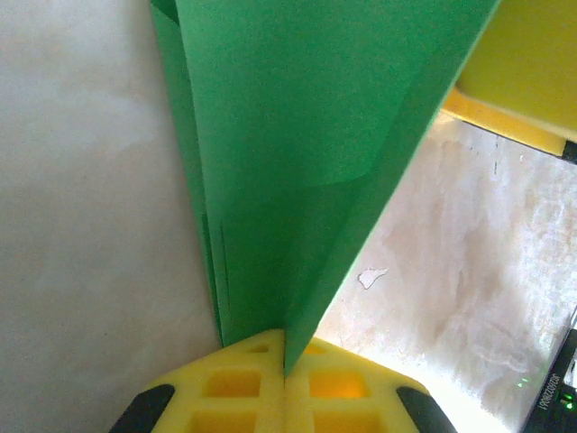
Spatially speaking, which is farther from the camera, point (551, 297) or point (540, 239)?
point (551, 297)

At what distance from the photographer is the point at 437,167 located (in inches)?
5.72

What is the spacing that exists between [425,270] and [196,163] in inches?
4.41

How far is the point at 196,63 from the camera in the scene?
0.227ft

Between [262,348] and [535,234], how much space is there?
24.7 centimetres

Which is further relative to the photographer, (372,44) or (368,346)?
(368,346)

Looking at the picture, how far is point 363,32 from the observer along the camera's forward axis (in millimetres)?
76

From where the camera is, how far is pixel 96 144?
0.208 feet

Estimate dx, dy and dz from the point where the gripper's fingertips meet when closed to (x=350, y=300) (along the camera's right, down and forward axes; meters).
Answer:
(0.021, -0.008, 0.023)

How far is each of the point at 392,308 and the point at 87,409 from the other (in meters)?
0.103

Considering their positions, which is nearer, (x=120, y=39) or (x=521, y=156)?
(x=120, y=39)

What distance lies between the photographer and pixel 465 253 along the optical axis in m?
0.173

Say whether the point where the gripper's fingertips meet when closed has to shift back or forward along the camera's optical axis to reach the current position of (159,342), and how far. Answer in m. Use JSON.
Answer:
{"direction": "back", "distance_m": 0.019}

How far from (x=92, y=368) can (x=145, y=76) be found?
5.7 centimetres

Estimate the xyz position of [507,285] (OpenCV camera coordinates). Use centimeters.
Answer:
(14.0, 4.1, 21.9)

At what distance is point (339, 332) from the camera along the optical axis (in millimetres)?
115

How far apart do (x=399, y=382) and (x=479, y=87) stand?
5.6cm

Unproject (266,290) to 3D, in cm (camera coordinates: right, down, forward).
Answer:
(-0.4, 1.8, 9.1)

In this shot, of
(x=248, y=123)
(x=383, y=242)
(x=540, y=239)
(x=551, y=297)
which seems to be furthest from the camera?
(x=551, y=297)

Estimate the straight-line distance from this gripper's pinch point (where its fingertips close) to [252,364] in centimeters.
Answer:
2.4

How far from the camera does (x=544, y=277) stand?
0.275 meters

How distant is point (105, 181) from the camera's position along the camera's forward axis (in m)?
0.065

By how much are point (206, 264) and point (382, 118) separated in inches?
2.08

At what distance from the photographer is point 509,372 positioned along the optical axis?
0.242 metres

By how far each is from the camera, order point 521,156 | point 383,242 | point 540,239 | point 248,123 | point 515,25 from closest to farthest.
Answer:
point 515,25
point 248,123
point 383,242
point 521,156
point 540,239

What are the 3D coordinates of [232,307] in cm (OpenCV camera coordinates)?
(-1.2, 2.1, 8.6)

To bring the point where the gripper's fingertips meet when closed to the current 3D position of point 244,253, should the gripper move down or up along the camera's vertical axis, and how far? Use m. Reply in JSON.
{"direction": "up", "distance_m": 0.026}
